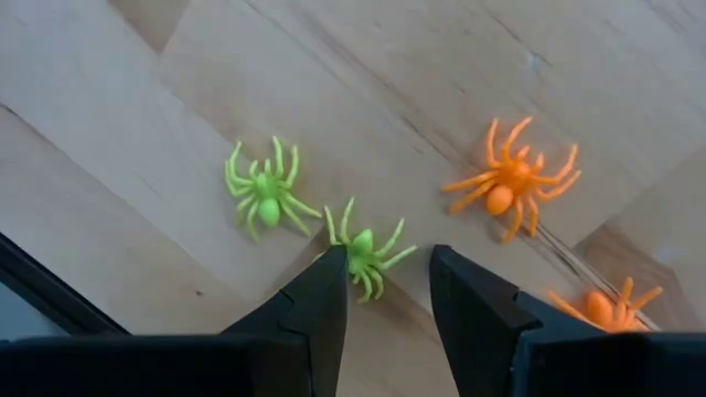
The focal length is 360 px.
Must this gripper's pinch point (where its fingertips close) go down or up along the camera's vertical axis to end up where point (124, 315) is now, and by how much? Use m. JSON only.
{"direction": "down", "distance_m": 0.023}

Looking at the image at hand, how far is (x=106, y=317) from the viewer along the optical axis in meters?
0.127

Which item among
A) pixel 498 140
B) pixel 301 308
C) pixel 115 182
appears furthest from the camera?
pixel 115 182

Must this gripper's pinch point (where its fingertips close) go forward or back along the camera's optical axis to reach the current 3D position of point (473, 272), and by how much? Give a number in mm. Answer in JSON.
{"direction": "back", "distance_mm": 25}

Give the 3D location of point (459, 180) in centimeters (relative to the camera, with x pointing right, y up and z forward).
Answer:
(2.6, 0.5, 9.2)

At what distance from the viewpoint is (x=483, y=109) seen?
0.280ft

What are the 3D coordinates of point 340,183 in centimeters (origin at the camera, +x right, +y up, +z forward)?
(-0.5, 0.4, 9.7)

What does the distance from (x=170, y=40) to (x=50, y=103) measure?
1.75 inches

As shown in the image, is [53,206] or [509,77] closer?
[509,77]

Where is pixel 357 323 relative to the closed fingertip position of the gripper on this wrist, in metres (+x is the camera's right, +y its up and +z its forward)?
(-0.011, -0.020, 0.002)

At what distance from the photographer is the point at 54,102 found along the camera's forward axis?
0.102 m

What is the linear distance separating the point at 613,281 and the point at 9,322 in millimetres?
202

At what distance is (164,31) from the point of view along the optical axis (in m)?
0.091

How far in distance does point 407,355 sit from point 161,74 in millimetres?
108

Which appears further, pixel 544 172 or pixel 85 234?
pixel 85 234

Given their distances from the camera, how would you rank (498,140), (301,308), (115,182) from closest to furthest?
(301,308), (498,140), (115,182)

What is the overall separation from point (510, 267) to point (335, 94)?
65mm

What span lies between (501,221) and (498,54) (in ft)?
0.134

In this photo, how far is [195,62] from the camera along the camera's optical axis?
9.2 centimetres

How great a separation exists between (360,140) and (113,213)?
0.082 m

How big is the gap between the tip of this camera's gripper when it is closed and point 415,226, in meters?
0.017

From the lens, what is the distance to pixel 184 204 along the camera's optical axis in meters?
0.106

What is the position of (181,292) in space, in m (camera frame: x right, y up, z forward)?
(-0.059, -0.031, 0.118)

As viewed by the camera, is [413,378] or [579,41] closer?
[579,41]

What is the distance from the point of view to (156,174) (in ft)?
0.344

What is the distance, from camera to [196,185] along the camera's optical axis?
0.104 m

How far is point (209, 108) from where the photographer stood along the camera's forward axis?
9.6 cm
